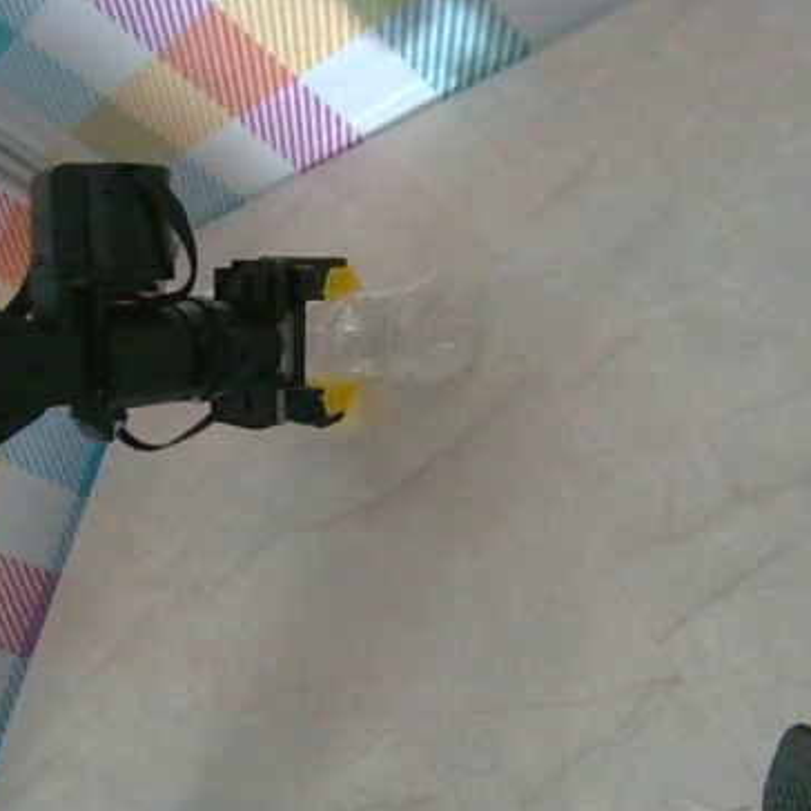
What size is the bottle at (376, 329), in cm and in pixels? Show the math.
Actual span ≈ 10.7 cm
Edges: (308, 329), (482, 329)
Apparent span = 482 - 308 = 174 px
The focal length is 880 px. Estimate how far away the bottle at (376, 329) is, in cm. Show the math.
Depth = focal length * actual span / apparent span = 880 * 10.7 / 174 = 54.1 cm
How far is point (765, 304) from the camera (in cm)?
39.1
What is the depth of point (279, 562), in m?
0.584
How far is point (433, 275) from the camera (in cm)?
58.6
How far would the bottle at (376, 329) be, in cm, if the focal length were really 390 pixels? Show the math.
Depth = focal length * actual span / apparent span = 390 * 10.7 / 174 = 24.0 cm
